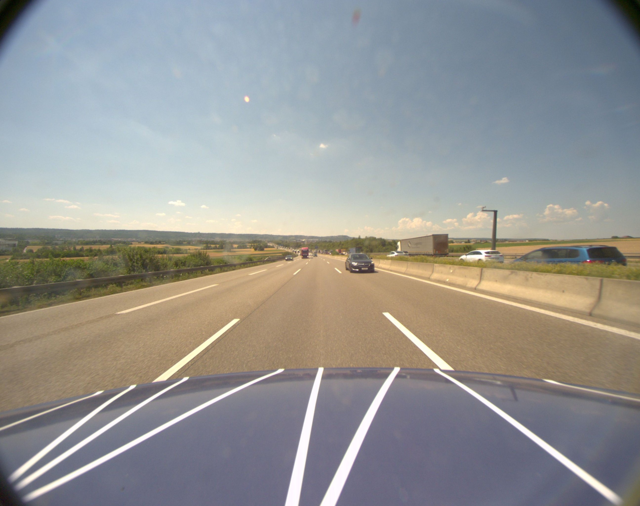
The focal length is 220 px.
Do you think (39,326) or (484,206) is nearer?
(39,326)

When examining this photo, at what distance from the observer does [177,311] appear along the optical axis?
7074 mm

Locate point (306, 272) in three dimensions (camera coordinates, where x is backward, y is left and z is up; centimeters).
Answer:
(-1915, 128, -148)

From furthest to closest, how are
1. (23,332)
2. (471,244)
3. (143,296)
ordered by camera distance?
(471,244) > (143,296) > (23,332)

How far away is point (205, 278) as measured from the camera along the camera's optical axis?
17.8 metres

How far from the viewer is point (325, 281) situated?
13.1 meters

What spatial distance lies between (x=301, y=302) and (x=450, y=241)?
34.1m

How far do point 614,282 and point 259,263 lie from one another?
122 ft

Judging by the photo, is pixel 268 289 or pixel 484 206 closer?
pixel 268 289

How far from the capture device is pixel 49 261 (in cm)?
1250

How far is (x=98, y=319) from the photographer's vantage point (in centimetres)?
651

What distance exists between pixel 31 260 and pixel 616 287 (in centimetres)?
2188

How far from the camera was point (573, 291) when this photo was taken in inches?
205

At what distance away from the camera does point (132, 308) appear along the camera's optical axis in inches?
303

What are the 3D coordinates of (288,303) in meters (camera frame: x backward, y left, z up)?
(-7.65, 1.14, -1.63)

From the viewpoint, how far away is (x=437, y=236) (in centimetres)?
3502

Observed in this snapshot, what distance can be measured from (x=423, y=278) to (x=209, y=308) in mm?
10669

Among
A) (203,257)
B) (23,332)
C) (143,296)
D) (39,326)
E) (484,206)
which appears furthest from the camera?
(484,206)

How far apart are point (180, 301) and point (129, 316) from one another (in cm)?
211

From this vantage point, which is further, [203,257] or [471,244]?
[471,244]

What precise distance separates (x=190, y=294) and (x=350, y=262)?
1293 cm

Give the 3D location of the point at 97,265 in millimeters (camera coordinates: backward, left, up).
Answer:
(-13736, 13678, -614)

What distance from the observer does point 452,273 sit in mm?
10085
